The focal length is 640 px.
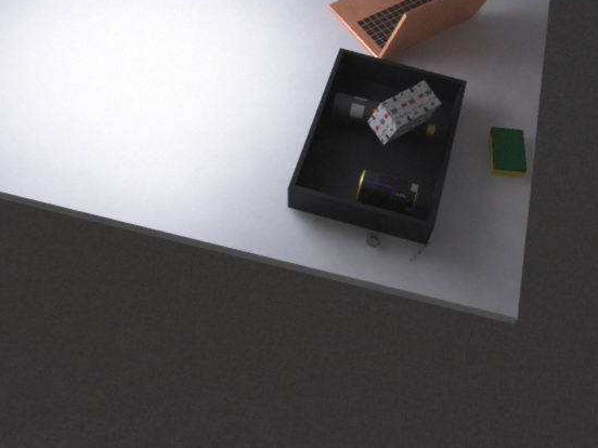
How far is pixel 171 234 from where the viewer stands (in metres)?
1.317

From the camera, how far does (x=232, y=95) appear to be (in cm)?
149.4

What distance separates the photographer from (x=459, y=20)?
5.282ft

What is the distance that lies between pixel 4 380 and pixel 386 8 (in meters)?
1.467

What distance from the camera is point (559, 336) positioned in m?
1.984

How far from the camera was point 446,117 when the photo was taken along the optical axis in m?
1.478

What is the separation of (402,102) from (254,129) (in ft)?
1.117

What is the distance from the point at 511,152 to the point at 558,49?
145.5cm

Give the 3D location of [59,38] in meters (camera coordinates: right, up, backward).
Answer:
(-0.556, 0.433, -1.562)

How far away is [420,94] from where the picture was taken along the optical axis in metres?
1.340

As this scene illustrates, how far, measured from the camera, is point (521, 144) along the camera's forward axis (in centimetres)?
141.4

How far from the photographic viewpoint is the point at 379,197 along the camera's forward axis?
1308mm

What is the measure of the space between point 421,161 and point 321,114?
0.246m

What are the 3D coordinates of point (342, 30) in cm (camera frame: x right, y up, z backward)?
(11.1, 48.2, -160.7)

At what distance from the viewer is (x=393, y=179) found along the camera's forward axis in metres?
1.316

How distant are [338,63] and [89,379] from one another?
1149 millimetres

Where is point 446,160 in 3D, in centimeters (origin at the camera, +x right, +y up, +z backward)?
(31.0, 13.3, -133.0)
